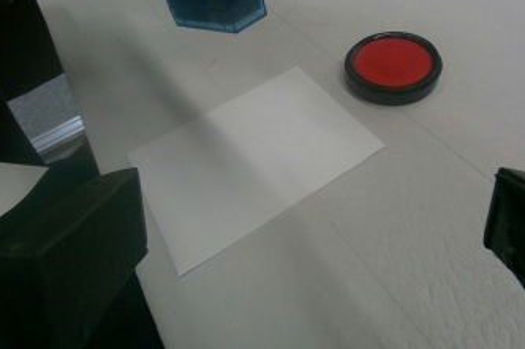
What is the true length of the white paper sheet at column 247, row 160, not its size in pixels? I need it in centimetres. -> In real life, the white paper sheet at column 247, row 160 is about 14.7 centimetres long.
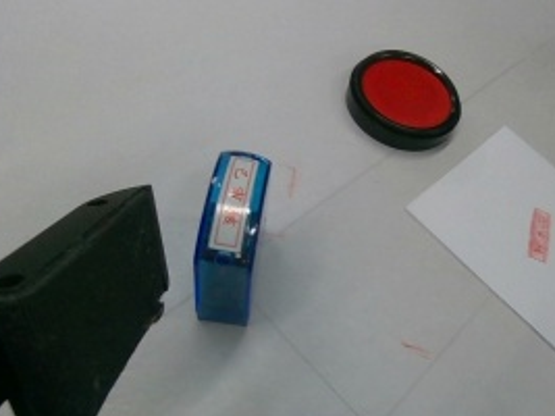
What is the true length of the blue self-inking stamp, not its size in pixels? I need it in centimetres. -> In real life, the blue self-inking stamp is about 6.8 centimetres long.
